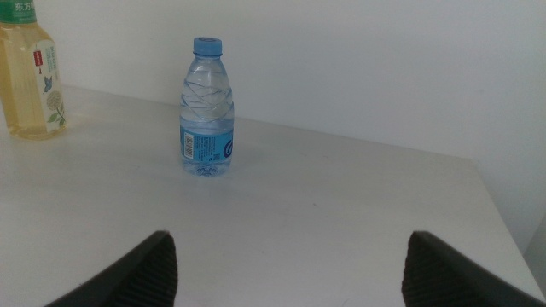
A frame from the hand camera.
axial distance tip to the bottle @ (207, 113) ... 329 mm
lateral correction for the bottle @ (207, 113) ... Left
